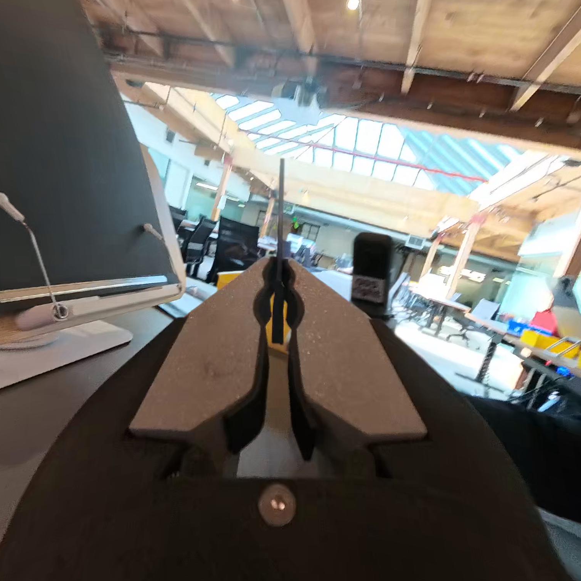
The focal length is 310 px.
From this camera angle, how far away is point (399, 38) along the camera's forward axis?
3.472 metres

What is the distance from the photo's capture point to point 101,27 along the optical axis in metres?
4.698

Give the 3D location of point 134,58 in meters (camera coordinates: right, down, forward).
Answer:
(-2.485, -3.689, 4.821)

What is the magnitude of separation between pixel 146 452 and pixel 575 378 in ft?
8.396

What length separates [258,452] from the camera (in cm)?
28.3

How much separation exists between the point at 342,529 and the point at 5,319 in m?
0.258

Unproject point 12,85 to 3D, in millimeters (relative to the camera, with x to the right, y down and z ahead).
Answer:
(-237, -174, 254)

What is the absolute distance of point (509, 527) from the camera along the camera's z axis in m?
0.052

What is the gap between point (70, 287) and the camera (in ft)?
0.842

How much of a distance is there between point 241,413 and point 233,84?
5.494 m

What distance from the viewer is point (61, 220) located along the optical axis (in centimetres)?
26.6

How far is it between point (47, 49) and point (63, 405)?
14.09 inches

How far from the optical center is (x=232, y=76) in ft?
14.776

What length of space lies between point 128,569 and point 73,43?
0.521 meters

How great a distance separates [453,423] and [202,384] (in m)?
0.057

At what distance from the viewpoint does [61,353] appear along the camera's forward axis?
1.093ft

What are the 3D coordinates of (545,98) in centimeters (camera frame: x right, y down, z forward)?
(292.1, -220.7, 364.9)

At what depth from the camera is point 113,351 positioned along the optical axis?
382 millimetres
